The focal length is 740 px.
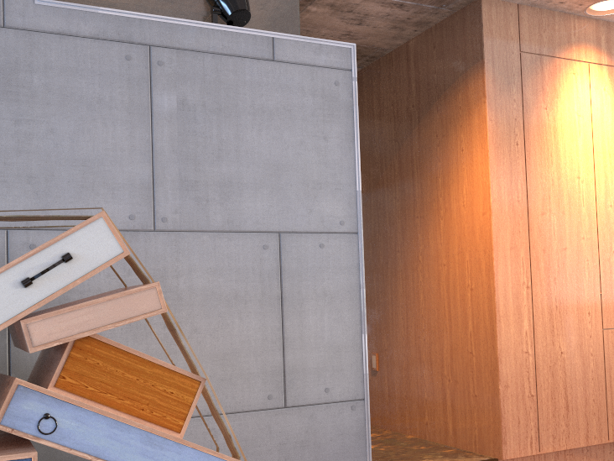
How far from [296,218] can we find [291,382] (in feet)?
2.15

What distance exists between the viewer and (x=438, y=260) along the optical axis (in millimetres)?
4504

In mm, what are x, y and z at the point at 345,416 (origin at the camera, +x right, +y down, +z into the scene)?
(157, 762, 3016)

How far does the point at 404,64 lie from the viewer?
4.88m

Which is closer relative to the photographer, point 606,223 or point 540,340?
point 540,340

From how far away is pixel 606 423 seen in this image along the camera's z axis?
428 cm

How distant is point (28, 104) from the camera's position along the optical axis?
263cm

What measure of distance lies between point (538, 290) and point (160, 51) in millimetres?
2482

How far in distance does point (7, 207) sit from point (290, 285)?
1.08m

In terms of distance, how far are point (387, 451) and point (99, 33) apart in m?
2.80

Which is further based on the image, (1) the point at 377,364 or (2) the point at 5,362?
(1) the point at 377,364

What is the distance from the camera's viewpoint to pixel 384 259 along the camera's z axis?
5.07 metres

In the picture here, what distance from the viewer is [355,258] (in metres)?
3.11

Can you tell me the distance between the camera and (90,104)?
2717 millimetres

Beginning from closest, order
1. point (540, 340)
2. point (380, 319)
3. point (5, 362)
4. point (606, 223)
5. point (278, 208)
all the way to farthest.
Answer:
point (5, 362)
point (278, 208)
point (540, 340)
point (606, 223)
point (380, 319)

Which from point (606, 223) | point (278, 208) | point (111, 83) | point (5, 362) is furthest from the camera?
point (606, 223)

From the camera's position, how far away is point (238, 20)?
3038 mm

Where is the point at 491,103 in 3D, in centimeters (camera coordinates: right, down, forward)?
(103, -70, 414)

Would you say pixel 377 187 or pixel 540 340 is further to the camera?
pixel 377 187

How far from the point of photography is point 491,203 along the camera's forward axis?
407cm

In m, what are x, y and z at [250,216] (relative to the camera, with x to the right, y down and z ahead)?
(-0.22, -0.05, 2.93)

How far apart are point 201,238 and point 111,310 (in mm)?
957

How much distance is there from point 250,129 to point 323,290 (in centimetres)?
71
